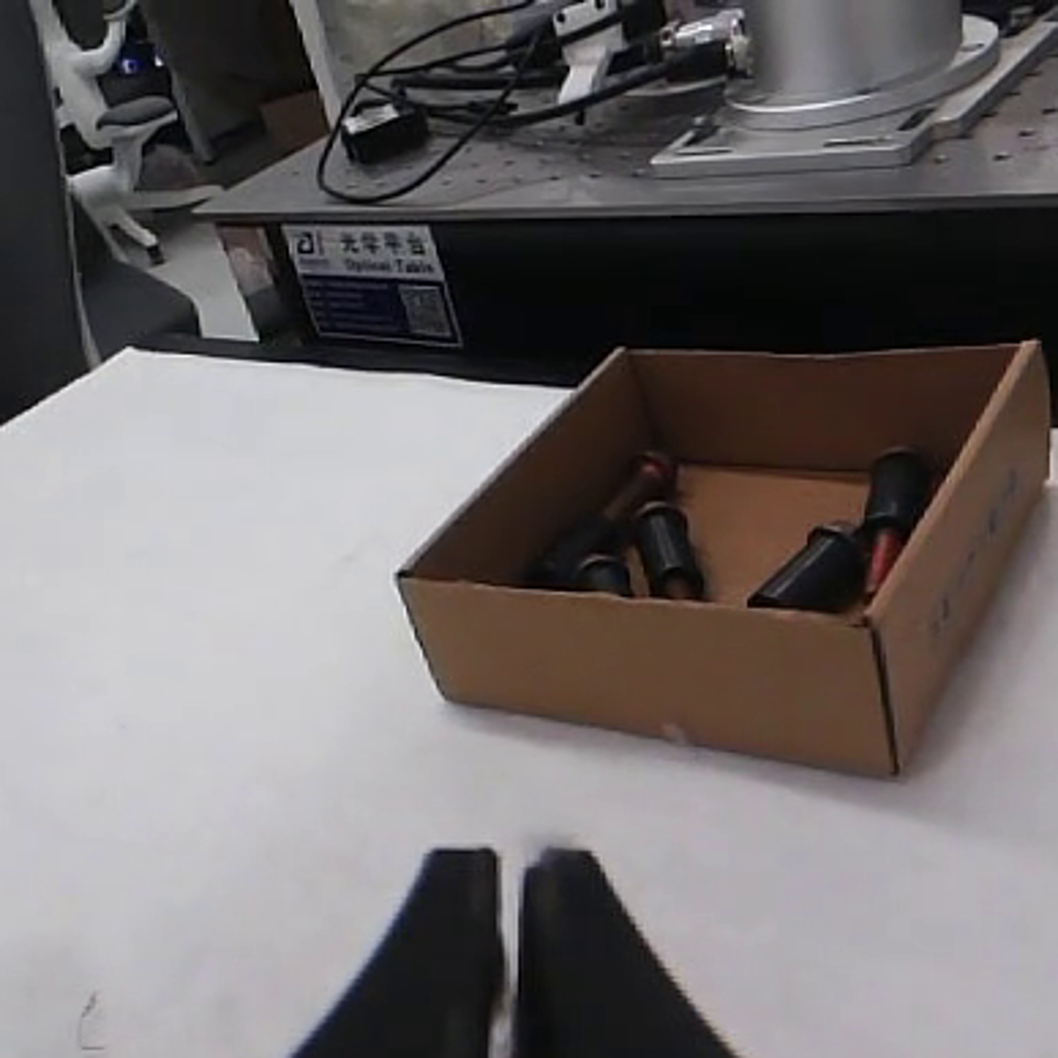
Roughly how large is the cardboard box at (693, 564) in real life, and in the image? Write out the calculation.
True size ≈ 18.0 cm
Opposite edges: (404, 570), (1007, 558)
Size in pixels = √((1007 − 404)² + (570 − 558)²) = 603 px
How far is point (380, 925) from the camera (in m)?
0.353
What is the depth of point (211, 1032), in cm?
33.8
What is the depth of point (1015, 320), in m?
0.514
